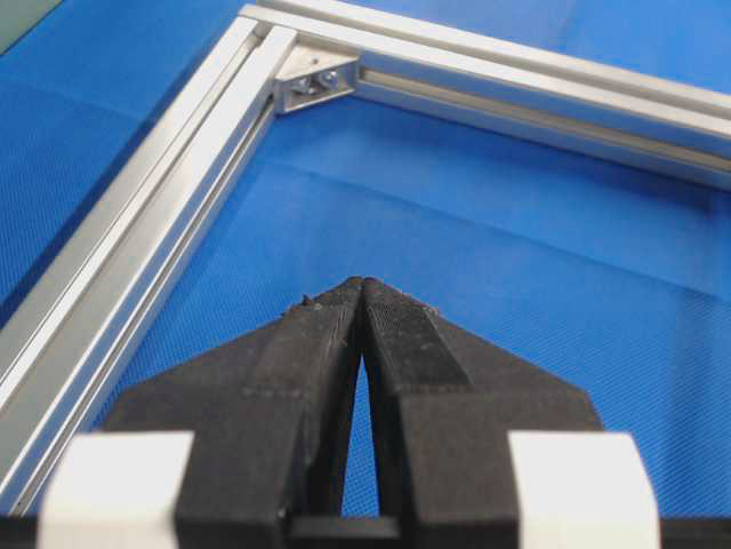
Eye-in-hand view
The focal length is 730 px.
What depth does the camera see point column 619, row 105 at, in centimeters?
30.6 centimeters.

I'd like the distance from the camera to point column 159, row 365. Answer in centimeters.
25.0 centimeters.

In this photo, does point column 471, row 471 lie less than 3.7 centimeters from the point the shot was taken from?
No.

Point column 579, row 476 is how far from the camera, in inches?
2.5 inches.

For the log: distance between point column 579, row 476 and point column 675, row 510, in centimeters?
19.3 centimeters.

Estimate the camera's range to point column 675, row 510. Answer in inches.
9.0 inches.

